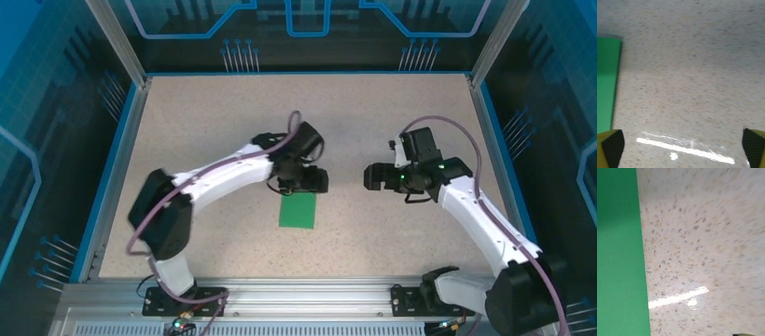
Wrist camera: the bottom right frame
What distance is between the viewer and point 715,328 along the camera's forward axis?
222mm

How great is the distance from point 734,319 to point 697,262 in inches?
3.17

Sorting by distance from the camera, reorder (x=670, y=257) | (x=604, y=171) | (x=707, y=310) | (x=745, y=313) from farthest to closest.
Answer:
(x=745, y=313) > (x=707, y=310) > (x=670, y=257) > (x=604, y=171)

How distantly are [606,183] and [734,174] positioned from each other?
0.11 m

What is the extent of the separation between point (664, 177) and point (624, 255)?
0.07 metres

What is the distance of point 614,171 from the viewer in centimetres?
15.5

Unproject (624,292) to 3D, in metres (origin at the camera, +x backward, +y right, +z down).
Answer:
(-0.176, -0.048, 0.034)

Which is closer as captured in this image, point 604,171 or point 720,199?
point 604,171

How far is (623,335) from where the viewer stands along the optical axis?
18.4 cm

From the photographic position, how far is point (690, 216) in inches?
7.31

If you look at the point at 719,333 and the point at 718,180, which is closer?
the point at 718,180

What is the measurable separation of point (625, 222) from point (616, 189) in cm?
2.5

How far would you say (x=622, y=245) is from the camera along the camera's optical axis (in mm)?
167

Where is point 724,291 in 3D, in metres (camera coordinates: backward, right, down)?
(-0.216, 0.043, 0.039)

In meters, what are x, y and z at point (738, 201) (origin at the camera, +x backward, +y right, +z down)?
(-0.201, 0.051, -0.045)

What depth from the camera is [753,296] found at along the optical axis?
23.2 cm

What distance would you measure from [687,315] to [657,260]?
0.07 m

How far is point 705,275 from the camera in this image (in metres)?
0.20

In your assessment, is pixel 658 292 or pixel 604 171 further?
pixel 658 292

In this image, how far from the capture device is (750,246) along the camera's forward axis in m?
0.22

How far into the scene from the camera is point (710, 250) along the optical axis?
20.0 centimetres

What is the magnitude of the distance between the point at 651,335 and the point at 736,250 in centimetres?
11.3

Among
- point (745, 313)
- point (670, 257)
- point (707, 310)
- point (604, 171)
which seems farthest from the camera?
point (745, 313)
